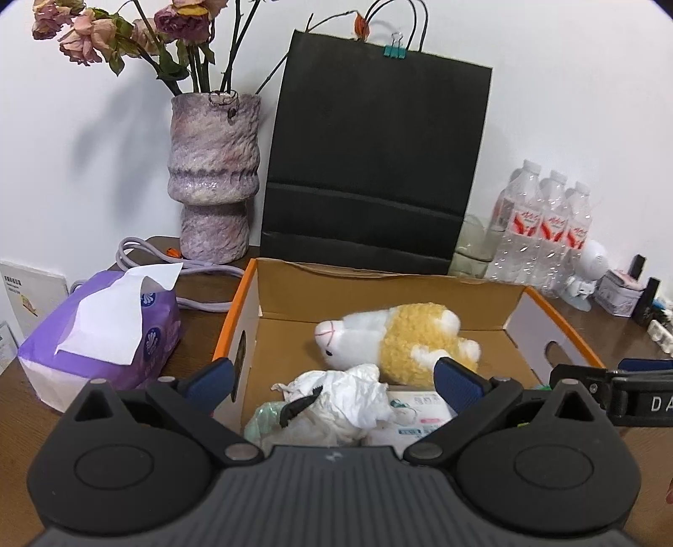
camera to point (117, 77) distance pls
Report lengths in centimetres. Round it. Answer in JSON.
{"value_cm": 38}
which of point (472, 358) and point (146, 113) does the camera see from farther away
Answer in JSON.
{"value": "point (146, 113)"}
Between point (229, 355) and point (158, 311), what's closest to the camera? Answer in JSON.
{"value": "point (229, 355)"}
Find the distance between point (244, 78) and point (146, 113). Report lengths in centimetres. Round it. Answer in JSON.
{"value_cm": 20}
Does point (305, 381) or point (244, 78) sit farther from the camera? Answer in JSON.
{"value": "point (244, 78)"}
